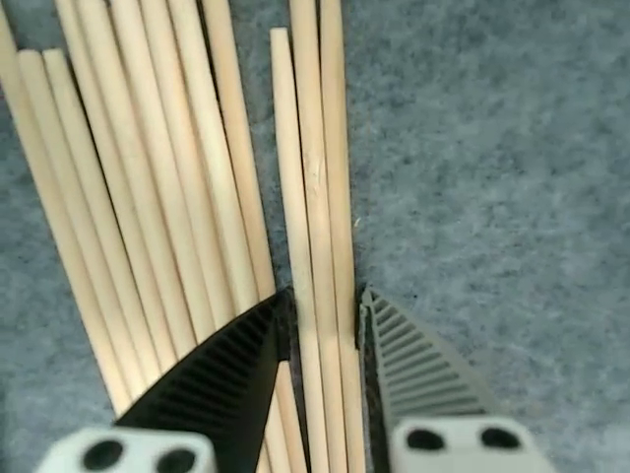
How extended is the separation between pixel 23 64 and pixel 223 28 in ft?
0.155

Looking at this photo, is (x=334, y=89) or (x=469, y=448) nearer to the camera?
(x=469, y=448)

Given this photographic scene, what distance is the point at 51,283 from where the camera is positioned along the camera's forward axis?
0.410ft

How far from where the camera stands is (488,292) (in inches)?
4.67

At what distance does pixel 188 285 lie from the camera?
119 millimetres

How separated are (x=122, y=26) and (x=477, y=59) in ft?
0.260

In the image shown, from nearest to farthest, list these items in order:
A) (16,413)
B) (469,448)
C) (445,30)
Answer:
(469,448), (445,30), (16,413)

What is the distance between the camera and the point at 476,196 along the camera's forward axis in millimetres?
110

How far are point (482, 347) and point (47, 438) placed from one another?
0.457 ft

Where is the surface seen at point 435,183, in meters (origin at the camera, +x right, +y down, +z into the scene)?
(0.030, -0.013, 0.110)

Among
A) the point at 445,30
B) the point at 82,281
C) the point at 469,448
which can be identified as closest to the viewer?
the point at 469,448

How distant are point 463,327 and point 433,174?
0.044 m

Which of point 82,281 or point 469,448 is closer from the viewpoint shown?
point 469,448

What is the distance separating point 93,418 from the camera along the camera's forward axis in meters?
0.140

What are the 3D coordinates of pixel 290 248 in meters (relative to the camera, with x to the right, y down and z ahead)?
(-0.006, 0.003, 0.115)

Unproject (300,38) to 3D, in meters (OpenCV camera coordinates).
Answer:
(-0.003, -0.043, 0.098)

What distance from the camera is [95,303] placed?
0.403 ft

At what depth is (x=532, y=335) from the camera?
12.2 cm

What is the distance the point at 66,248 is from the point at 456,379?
0.100m

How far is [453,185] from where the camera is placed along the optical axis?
0.360 feet

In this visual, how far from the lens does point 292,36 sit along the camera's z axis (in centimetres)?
9.9

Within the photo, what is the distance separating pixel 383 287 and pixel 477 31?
6.5 cm

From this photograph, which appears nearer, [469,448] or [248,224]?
[469,448]
